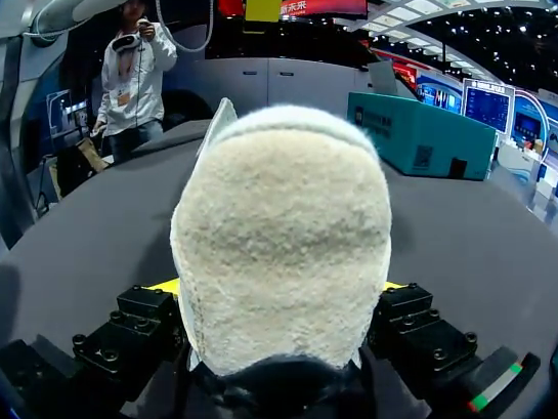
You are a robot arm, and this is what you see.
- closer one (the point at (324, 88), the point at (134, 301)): The point at (134, 301)
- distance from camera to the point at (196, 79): 2.06 meters
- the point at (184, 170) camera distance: 0.34 meters
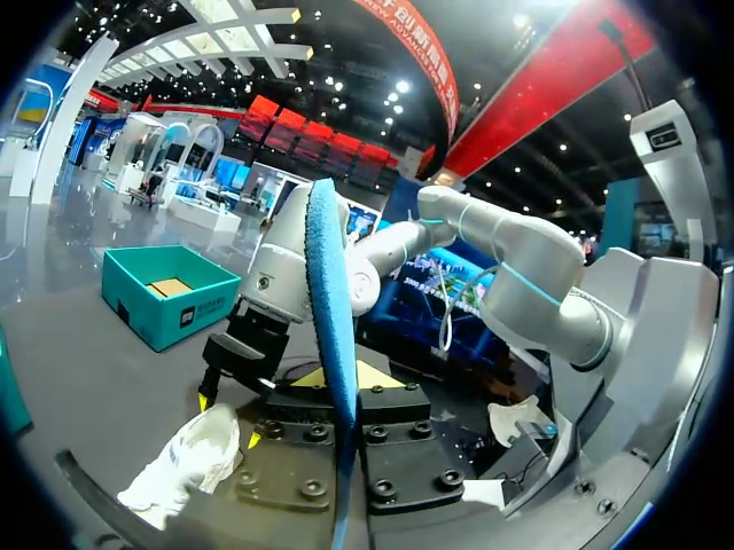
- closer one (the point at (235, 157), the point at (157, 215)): The point at (157, 215)
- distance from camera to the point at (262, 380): 0.27 meters
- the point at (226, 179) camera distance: 5.46 meters
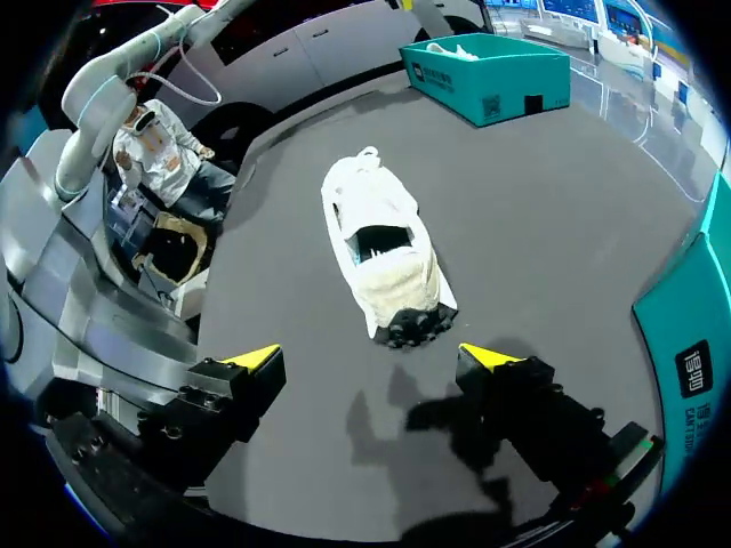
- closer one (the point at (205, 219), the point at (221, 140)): The point at (205, 219)
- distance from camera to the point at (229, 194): 1.33 meters
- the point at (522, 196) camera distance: 0.27 meters
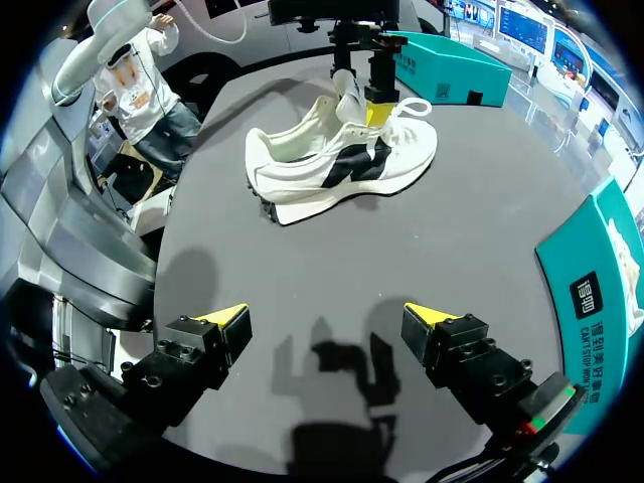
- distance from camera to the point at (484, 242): 0.23 meters
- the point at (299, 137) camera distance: 0.26 meters
